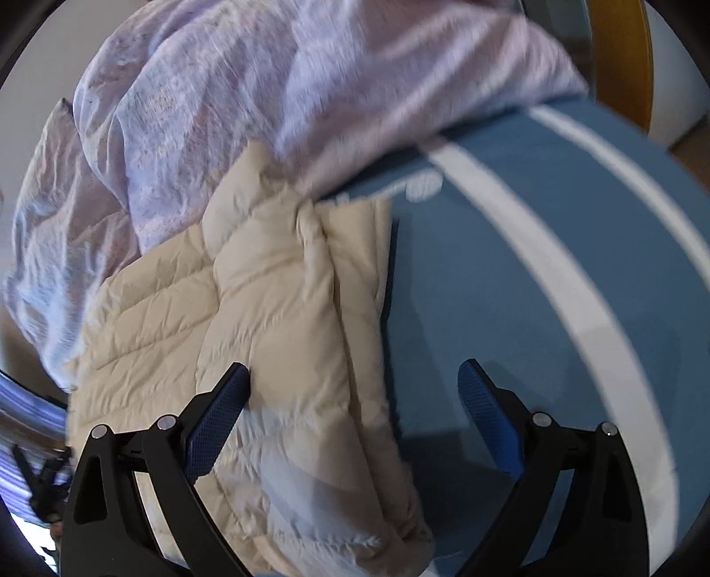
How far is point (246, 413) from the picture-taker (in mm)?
104

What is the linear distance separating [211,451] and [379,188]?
209 millimetres

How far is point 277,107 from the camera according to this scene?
0.181 metres

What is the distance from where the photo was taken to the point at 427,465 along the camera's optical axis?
0.106 m

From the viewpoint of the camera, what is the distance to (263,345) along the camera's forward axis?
0.377 ft

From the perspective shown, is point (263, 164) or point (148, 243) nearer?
point (263, 164)

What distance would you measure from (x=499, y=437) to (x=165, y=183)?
12.29 inches

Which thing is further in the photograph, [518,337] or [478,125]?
[478,125]

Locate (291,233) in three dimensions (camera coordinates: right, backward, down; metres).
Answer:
(-0.034, -0.146, -0.030)

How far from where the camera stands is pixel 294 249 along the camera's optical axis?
0.462 ft

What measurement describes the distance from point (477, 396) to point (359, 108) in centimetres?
21.0

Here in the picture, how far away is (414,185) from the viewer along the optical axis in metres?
0.199

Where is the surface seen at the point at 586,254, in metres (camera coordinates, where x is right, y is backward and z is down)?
(0.136, -0.116, -0.020)

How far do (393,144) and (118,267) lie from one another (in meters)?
0.383

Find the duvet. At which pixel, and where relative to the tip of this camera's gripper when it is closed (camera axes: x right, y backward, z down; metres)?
(222,102), offset (-0.108, -0.037, -0.188)

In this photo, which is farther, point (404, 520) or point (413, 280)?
point (413, 280)

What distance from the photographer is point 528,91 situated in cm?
17.8

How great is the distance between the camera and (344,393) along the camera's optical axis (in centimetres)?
9.7
